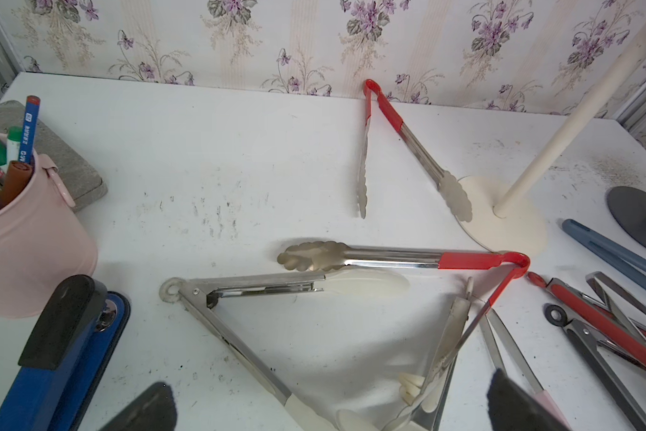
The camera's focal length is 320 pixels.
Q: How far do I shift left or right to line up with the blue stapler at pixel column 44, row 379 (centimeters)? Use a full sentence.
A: In the left-right direction, the blue stapler at pixel column 44, row 379 is displaced from the claw by 19.2 cm left.
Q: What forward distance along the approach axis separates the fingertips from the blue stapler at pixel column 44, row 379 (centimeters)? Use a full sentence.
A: The forward distance from the fingertips along the approach axis to the blue stapler at pixel column 44, row 379 is 8.2 cm.
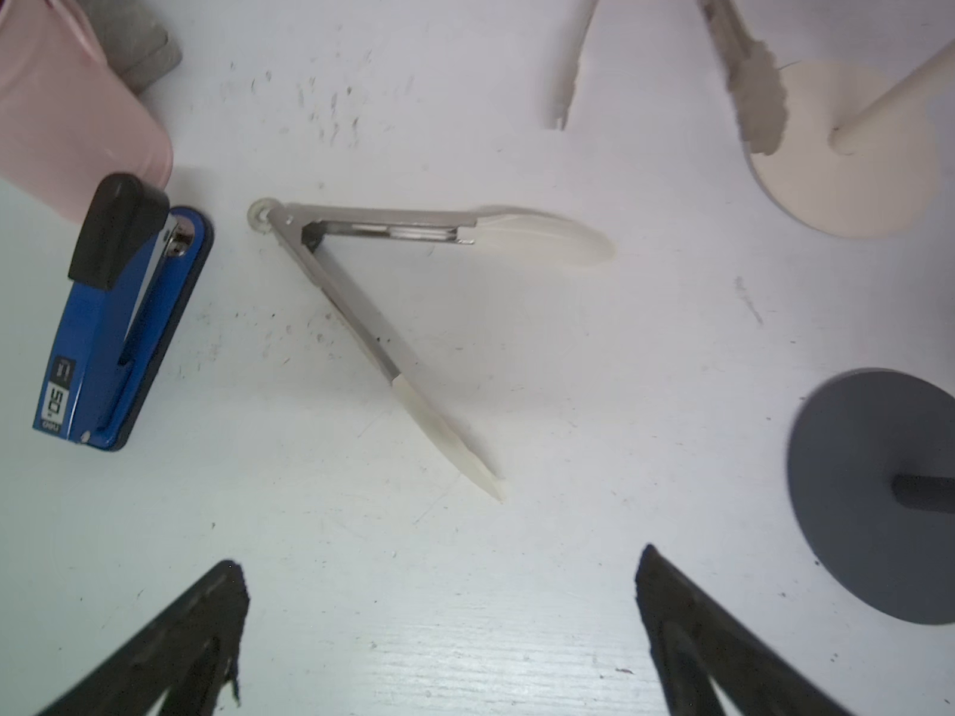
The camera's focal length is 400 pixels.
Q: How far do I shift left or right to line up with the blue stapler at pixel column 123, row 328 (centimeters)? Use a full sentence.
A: In the left-right direction, the blue stapler at pixel column 123, row 328 is displaced from the claw by 18.5 cm left.
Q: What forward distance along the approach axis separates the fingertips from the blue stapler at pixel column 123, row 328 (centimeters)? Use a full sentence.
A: The forward distance from the fingertips along the approach axis to the blue stapler at pixel column 123, row 328 is 15.2 cm.
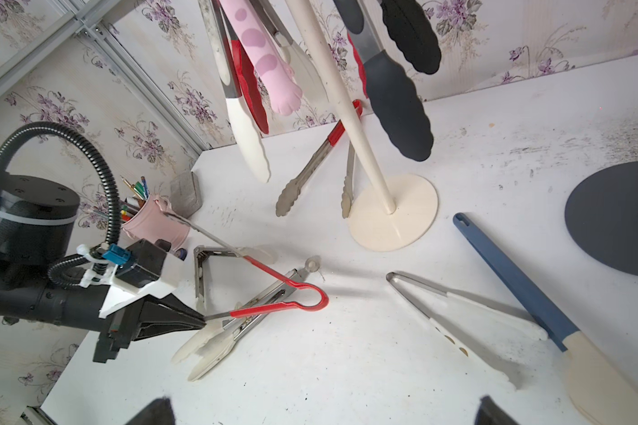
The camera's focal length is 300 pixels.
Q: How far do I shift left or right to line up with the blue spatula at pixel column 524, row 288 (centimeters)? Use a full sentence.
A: In the left-right direction, the blue spatula at pixel column 524, row 288 is displaced from the claw by 20.6 cm right.
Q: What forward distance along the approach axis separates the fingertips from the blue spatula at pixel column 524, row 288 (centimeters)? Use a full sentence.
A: The forward distance from the fingertips along the approach axis to the blue spatula at pixel column 524, row 288 is 19.6 cm.
